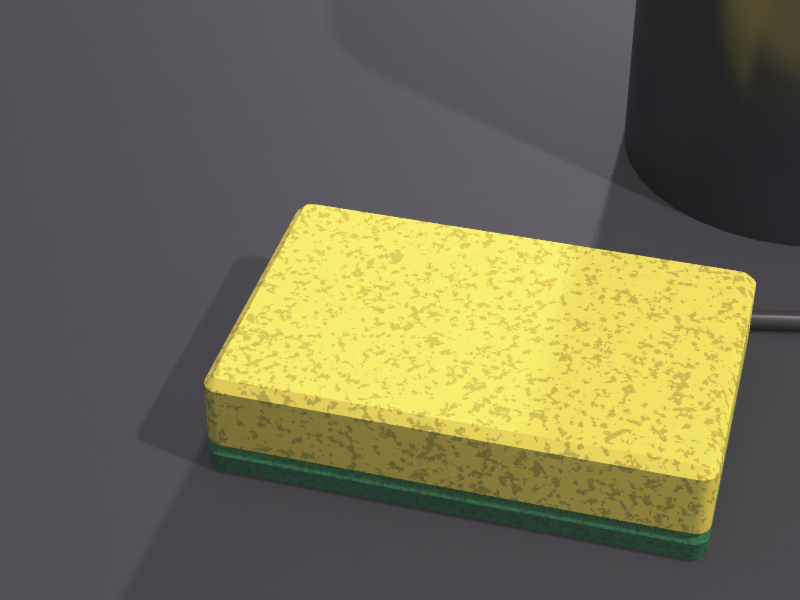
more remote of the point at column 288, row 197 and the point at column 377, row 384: the point at column 288, row 197
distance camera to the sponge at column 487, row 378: 0.373 meters
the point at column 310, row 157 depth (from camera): 0.481 meters
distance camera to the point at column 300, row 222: 0.416 meters
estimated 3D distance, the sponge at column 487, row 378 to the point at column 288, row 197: 0.111 meters
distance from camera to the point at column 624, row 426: 0.362 meters
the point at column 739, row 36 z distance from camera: 0.423 meters
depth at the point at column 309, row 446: 0.375 meters
